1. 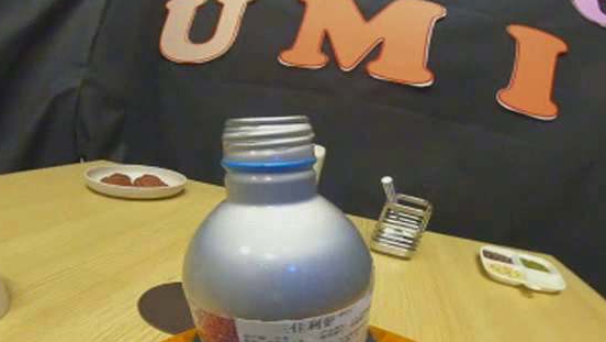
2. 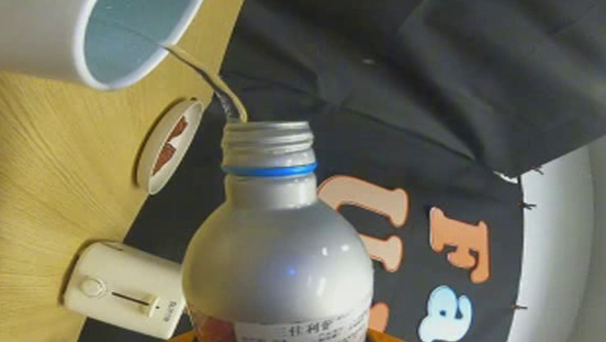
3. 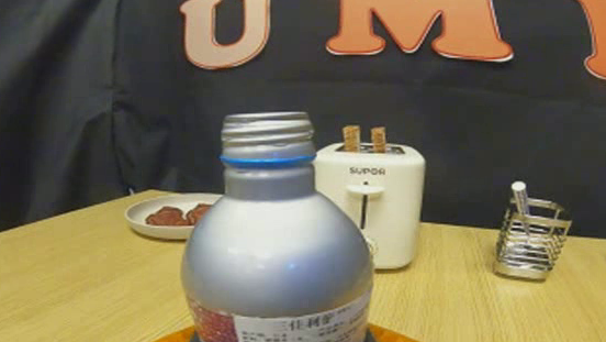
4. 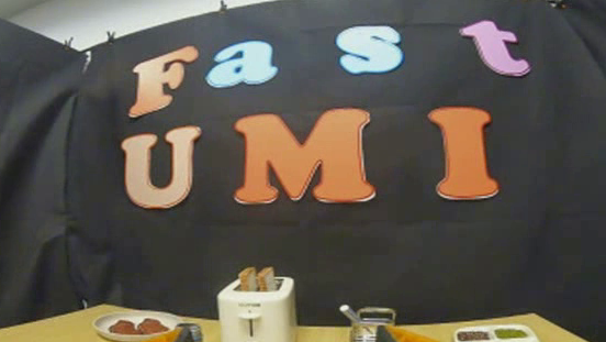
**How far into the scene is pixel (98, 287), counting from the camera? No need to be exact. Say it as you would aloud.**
one hundred twelve centimetres

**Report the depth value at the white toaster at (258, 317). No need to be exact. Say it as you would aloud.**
sixty-three centimetres

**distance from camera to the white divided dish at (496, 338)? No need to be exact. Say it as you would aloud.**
sixty-one centimetres

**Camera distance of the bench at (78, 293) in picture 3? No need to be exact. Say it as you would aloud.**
thirty-five centimetres

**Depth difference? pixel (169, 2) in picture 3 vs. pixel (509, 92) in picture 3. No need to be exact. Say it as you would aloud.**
thirty-one centimetres

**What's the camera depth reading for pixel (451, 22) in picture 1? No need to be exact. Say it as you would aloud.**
eighty-three centimetres

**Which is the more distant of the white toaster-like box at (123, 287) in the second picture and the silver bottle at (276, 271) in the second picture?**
the white toaster-like box

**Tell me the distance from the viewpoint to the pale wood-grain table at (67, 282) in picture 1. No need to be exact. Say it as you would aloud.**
thirty-one centimetres

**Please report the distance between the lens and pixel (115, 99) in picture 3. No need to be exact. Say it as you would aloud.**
one hundred four centimetres

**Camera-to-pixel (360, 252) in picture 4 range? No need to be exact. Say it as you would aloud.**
ninety-eight centimetres

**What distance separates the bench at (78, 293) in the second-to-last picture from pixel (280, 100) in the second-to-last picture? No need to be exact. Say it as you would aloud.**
seventy-one centimetres

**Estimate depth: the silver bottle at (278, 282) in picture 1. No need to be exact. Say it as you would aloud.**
nine centimetres

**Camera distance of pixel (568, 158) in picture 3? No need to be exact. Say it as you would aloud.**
sixty-four centimetres

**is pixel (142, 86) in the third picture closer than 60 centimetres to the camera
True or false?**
false

